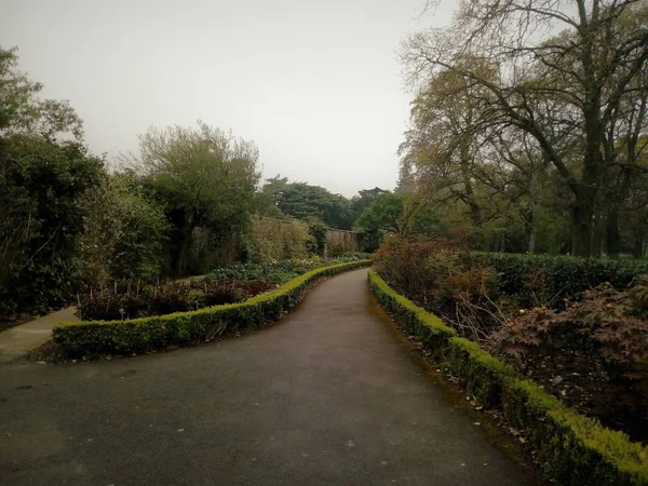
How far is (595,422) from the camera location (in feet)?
9.28

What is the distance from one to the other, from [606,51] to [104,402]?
1092 cm

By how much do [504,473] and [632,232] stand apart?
31.0 metres

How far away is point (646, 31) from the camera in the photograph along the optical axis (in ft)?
28.0

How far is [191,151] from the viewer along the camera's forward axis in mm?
14820

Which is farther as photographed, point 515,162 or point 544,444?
point 515,162

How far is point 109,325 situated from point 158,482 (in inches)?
155

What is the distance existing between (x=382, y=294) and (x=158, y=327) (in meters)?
6.46

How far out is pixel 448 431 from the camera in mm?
3660

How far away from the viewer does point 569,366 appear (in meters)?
5.23

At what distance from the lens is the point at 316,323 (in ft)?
28.6

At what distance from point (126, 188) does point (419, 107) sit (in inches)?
408

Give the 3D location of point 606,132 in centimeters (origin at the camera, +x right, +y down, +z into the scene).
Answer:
(1163, -456, 1554)

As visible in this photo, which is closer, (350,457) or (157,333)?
(350,457)

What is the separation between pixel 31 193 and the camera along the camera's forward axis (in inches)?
323

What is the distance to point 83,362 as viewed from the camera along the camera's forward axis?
5.69 meters

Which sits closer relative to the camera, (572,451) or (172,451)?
(572,451)

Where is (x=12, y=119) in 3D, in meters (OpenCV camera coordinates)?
(-13.96, -5.54, 16.91)

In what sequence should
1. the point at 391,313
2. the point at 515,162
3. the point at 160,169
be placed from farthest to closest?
the point at 515,162
the point at 160,169
the point at 391,313

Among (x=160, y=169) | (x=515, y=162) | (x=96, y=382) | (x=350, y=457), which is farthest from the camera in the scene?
(x=515, y=162)

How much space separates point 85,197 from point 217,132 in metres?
8.22

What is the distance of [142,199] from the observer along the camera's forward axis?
1245 cm

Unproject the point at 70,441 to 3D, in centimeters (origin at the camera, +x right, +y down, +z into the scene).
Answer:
(-225, 176, 335)
